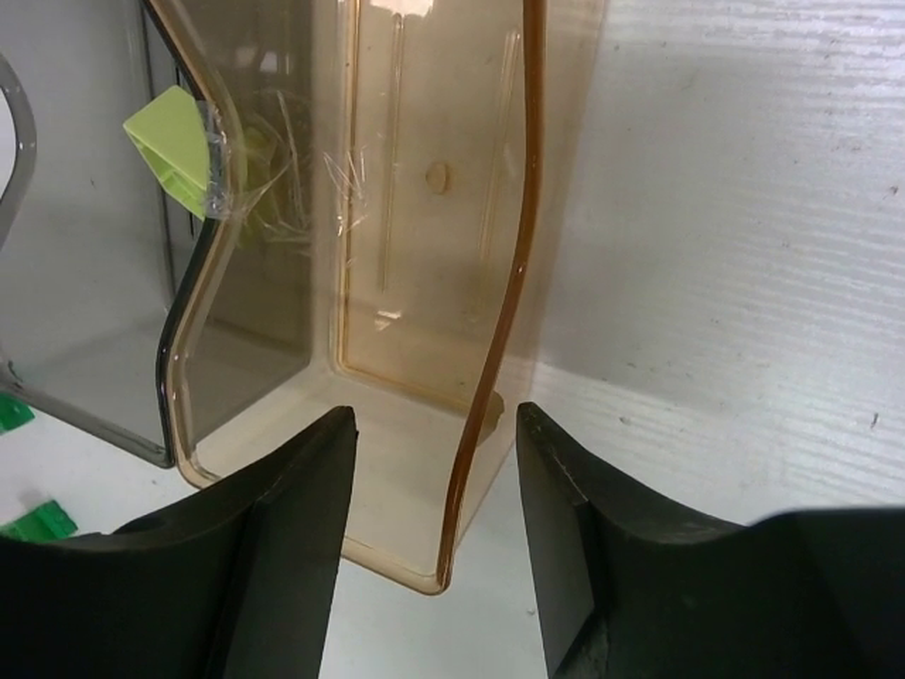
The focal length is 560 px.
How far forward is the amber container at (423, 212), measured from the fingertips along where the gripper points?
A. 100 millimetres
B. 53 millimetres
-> B
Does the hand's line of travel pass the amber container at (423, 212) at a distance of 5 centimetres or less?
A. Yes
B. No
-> A
